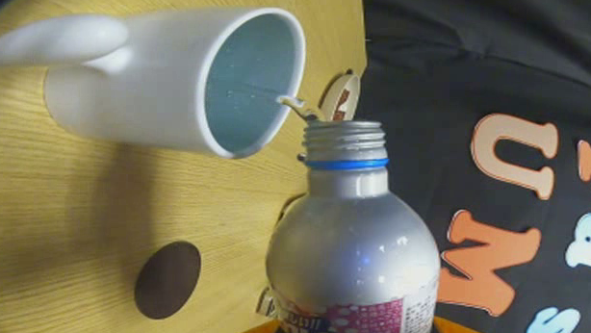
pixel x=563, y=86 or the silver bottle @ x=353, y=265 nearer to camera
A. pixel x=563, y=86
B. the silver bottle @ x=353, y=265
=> B.
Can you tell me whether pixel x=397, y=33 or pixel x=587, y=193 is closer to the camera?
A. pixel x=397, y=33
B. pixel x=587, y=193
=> B.
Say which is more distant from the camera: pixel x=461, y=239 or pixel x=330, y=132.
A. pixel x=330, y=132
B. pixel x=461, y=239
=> B.
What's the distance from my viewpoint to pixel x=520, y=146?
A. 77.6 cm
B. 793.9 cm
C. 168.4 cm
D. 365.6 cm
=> A.
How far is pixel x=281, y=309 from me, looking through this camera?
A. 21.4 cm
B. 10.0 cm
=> B.
